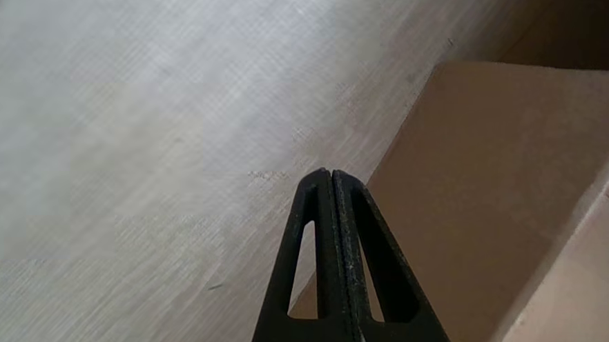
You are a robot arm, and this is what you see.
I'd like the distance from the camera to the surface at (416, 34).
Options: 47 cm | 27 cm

27 cm

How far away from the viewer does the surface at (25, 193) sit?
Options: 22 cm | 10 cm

22 cm

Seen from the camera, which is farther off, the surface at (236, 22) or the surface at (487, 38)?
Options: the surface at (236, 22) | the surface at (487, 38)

the surface at (487, 38)

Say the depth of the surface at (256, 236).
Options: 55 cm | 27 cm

27 cm

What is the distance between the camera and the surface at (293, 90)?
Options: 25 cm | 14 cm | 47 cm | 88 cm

25 cm

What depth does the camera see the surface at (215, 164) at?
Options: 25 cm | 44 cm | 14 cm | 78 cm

25 cm

